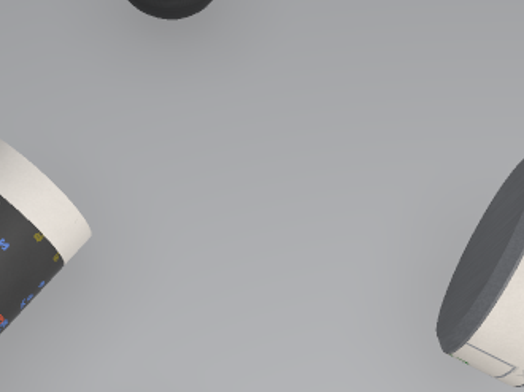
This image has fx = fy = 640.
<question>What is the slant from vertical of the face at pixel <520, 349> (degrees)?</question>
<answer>22</answer>
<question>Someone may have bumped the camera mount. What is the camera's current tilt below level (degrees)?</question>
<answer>62</answer>
